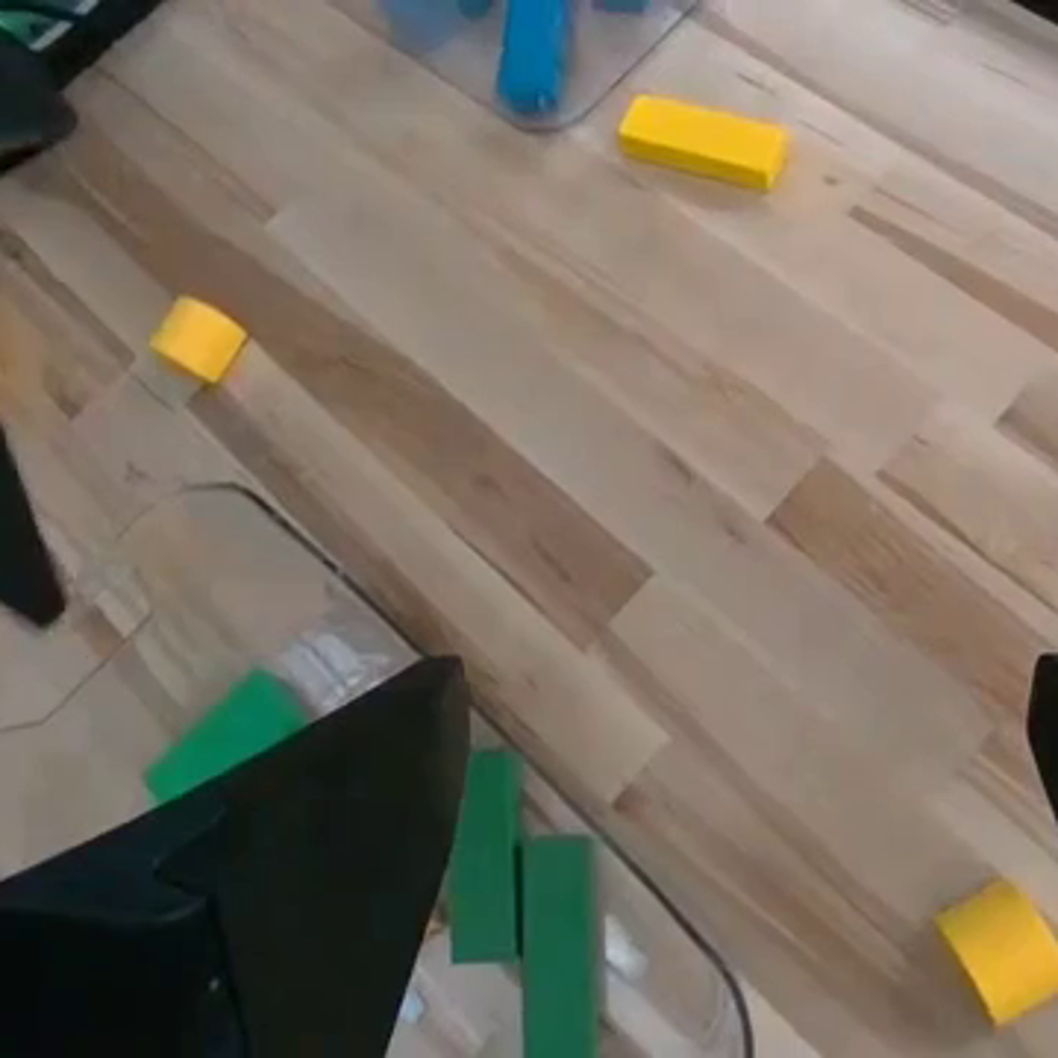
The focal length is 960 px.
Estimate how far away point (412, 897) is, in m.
0.090
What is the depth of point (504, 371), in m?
0.432
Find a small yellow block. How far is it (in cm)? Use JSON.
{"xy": [1003, 947], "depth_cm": 31.0}
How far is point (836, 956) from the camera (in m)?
0.335
